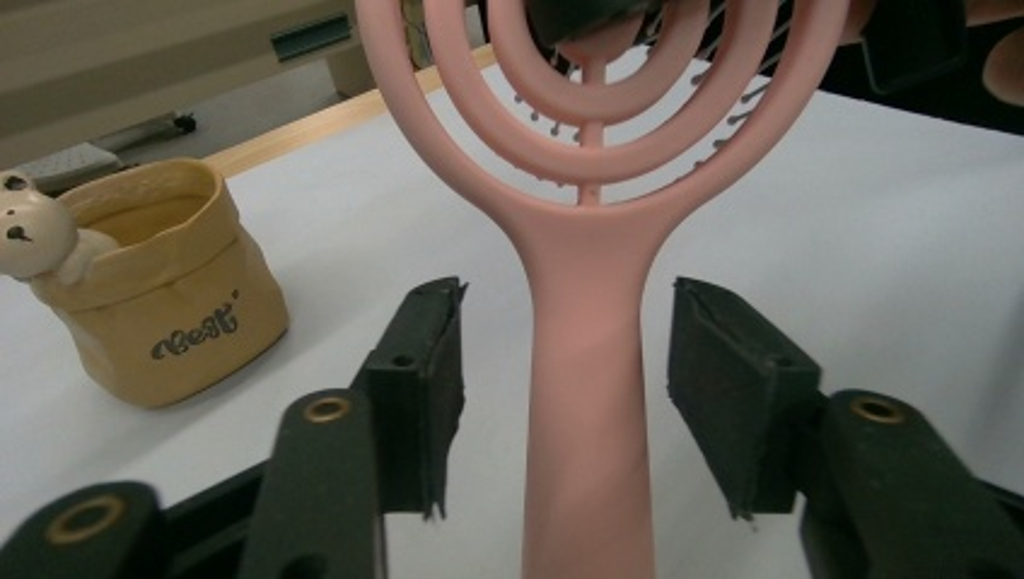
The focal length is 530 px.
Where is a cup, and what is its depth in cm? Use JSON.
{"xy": [158, 290], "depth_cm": 19.5}
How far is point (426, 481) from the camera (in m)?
0.077
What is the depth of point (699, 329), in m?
0.087
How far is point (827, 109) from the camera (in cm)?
37.1
